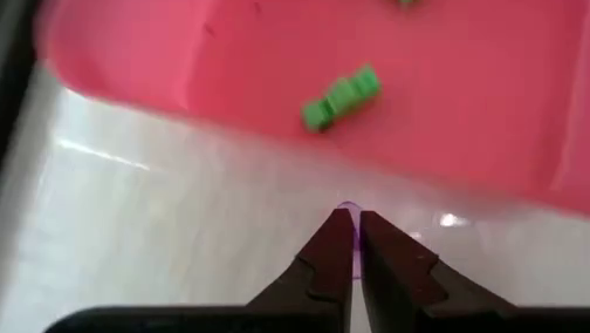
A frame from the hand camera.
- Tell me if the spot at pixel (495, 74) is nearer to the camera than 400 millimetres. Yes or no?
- Yes.
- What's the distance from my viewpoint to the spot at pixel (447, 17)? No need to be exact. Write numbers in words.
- One hundred sixty-one millimetres.
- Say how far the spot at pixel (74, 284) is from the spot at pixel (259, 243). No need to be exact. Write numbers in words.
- Eighty-two millimetres.
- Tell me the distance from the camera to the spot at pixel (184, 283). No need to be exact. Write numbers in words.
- One hundred sixty-three millimetres.
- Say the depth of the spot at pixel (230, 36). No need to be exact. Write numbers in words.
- One hundred seventy-one millimetres.
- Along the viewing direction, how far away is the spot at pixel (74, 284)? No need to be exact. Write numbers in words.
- One hundred sixty-nine millimetres.
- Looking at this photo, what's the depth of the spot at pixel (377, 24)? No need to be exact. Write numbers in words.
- One hundred sixty-four millimetres.
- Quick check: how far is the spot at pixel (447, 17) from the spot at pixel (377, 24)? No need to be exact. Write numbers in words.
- Thirty-one millimetres.
